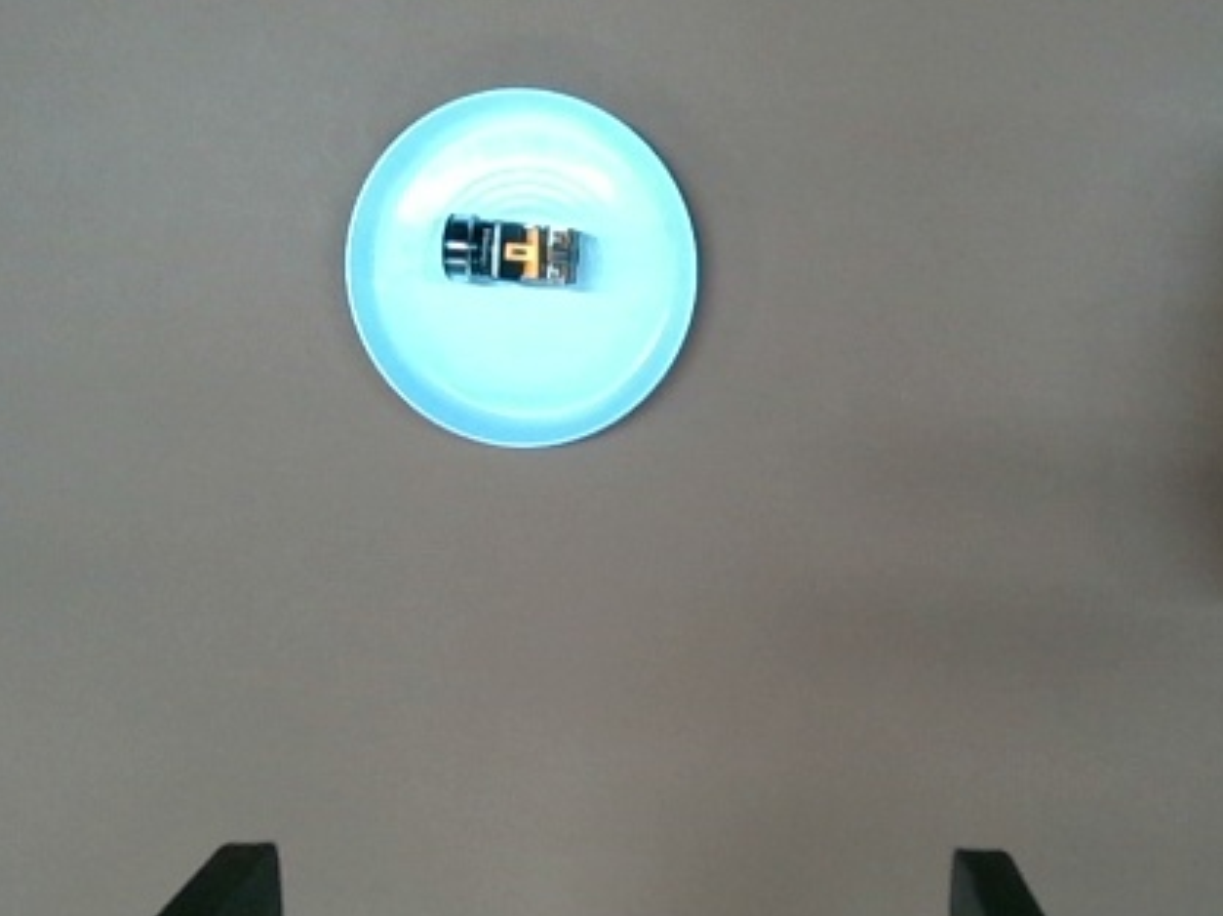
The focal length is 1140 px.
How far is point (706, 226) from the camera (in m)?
0.607
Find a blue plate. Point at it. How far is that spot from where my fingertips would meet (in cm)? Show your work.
Where the fingertips would meet: pixel (617, 912), depth: about 16.4 cm
Blue plate: pixel (528, 338), depth: about 61.5 cm
Ahead = object depth - fingertip depth = 61.5 - 16.4 = 45.1 cm
Right of the fingertips: about -7.6 cm
Down from the fingertips: about -14.1 cm
Total distance = sqrt(ahead^2 + right^2 + down^2) = sqrt(45.1^2 + (-7.6)^2 + (-14.1)^2) = 47.9 cm
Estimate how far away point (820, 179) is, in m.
0.601
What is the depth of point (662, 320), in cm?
60.5
